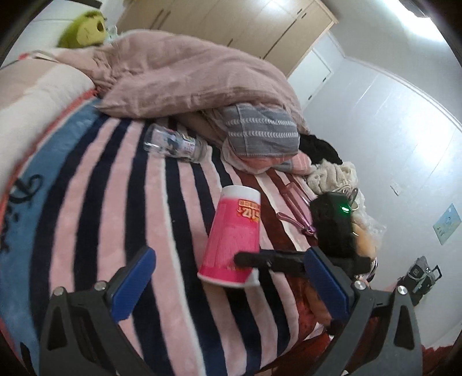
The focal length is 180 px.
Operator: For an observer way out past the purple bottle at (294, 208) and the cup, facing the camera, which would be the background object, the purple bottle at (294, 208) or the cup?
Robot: the cup
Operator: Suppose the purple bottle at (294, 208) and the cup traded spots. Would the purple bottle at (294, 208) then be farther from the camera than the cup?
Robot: no
